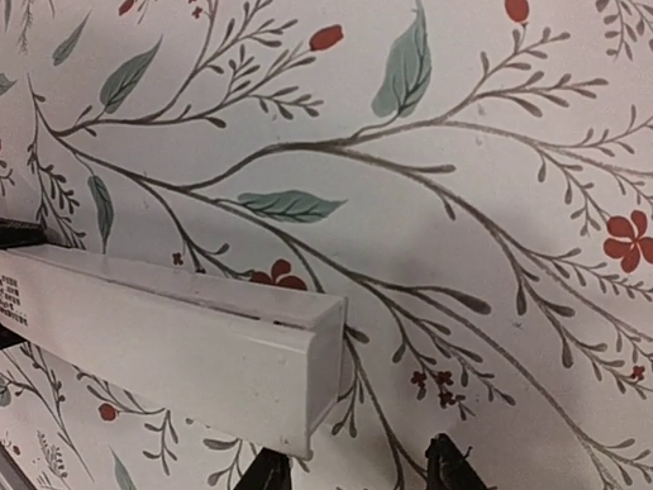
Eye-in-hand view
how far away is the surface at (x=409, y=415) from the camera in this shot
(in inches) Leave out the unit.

4.0

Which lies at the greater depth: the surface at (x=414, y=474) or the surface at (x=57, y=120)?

surface at (x=57, y=120)

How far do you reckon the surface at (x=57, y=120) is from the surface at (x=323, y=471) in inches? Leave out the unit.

6.1

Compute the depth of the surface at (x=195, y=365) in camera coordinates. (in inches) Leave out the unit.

3.5

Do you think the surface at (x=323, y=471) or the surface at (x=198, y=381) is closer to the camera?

surface at (x=198, y=381)

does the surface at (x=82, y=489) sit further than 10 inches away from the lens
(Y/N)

N

